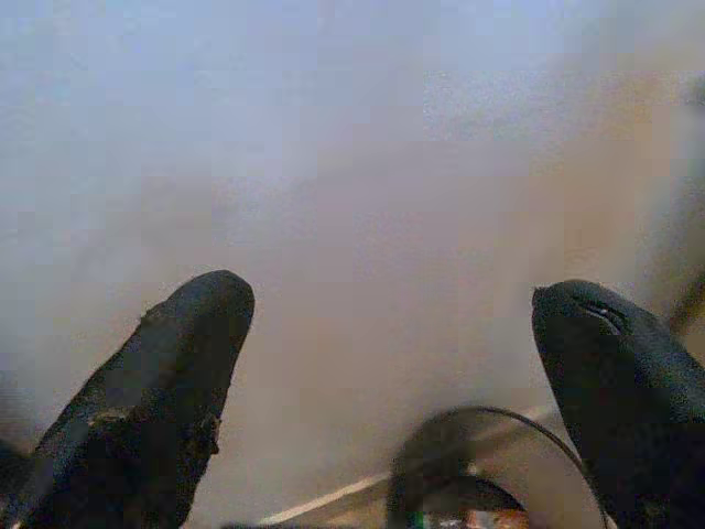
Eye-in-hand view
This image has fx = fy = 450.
The real-world distance between the point at x=651, y=434 and the point at x=183, y=408 is approximately 7 cm.
The range from the camera to the point at x=185, y=418 is 7 cm.
Along the camera's viewing axis, the point at x=183, y=408 is 7 cm out.
The point at x=203, y=461 sits 8 cm from the camera.
The distance separating the point at x=203, y=461 and the point at x=185, y=418 is roughly 1 cm.
The z-distance from the camera to the point at x=651, y=434 is 6 cm.
The distance between the lens and the point at x=663, y=366 is 7 cm.
